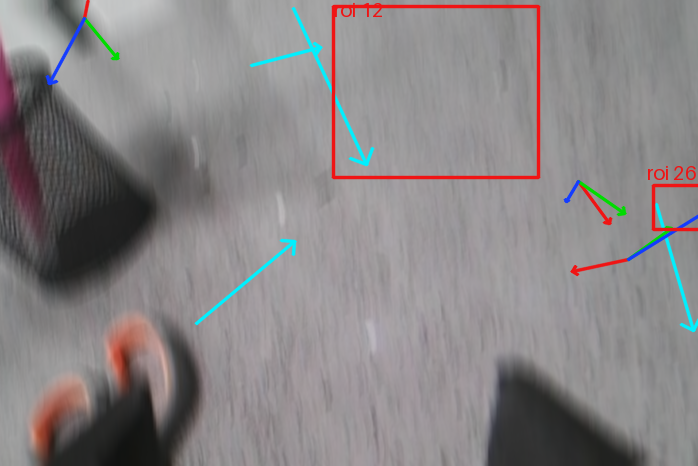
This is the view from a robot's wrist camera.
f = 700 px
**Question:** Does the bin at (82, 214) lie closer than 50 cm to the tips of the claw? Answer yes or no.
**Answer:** yes

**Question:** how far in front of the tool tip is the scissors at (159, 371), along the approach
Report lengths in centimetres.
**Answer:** roughly 17.1 cm

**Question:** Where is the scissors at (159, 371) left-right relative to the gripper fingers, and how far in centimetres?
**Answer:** 7.3 cm to the left

